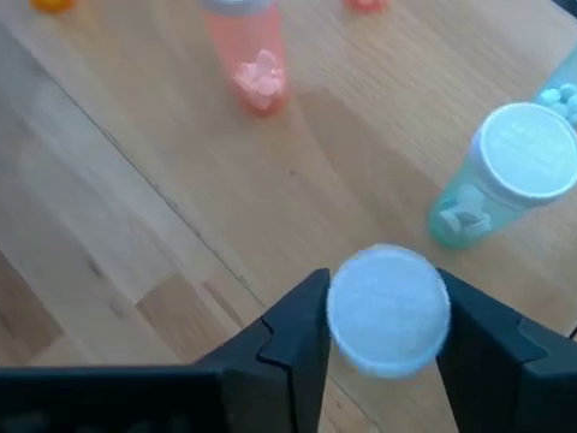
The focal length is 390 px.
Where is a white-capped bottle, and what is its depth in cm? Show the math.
Location: (388, 306)
Edge pixels: (343, 263), (434, 359)
Apparent size = sqrt((434 - 343)^2 + (359 - 263)^2) = 132 px
Actual size: about 2.6 cm
Depth = focal length * actual size / apparent size = 390 * 2.6 / 132 = 7.7 cm
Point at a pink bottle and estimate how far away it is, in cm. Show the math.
Location: (247, 54)
Edge pixels: (221, 60), (283, 50)
Apparent size = sqrt((283 - 221)^2 + (60 - 50)^2) = 63 px
Actual size: about 2.3 cm
Depth = focal length * actual size / apparent size = 390 * 2.3 / 63 = 14.2 cm
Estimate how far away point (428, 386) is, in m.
0.14
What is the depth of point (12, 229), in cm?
29.0
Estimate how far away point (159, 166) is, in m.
0.15
